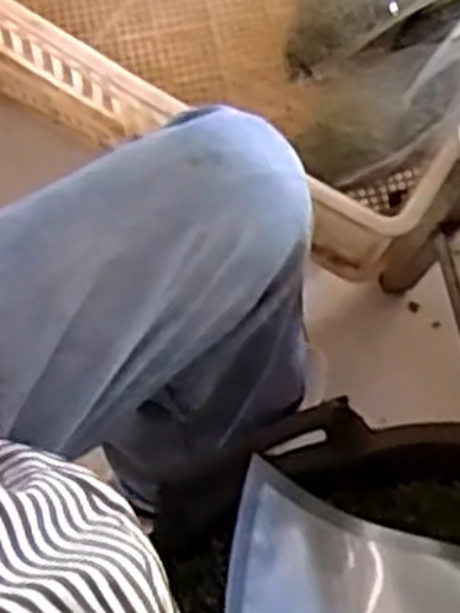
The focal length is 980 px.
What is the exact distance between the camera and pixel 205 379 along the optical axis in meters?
0.583

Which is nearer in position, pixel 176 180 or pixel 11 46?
pixel 176 180

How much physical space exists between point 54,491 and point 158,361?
0.460 feet

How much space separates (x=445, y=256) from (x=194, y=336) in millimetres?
329

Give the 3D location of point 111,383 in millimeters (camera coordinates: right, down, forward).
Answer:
(-61, 39, 507)

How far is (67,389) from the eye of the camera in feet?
1.644

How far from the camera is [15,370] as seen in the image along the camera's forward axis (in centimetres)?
49.0

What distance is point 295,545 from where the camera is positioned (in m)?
0.506

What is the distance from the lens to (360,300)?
39.16 inches

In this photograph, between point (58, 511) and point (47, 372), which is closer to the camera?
point (58, 511)

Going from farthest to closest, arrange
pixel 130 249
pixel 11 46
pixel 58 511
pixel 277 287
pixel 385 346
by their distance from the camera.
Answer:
1. pixel 385 346
2. pixel 11 46
3. pixel 277 287
4. pixel 130 249
5. pixel 58 511

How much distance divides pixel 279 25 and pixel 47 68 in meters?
0.187

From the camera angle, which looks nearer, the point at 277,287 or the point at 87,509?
the point at 87,509

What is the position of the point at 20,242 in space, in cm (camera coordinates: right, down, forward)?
(-10.6, -3.2, 48.8)

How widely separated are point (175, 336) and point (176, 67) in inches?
13.75

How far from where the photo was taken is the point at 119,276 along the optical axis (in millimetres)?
484

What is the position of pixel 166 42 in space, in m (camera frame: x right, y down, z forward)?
(-0.051, -0.216, 0.780)

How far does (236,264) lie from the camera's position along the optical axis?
1.636 ft

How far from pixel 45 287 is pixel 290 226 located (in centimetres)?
12.9

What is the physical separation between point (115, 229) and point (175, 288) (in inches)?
1.67

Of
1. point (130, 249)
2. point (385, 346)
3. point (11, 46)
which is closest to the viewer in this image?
point (130, 249)

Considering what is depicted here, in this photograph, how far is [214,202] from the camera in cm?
48.6

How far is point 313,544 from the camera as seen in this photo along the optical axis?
0.514 metres
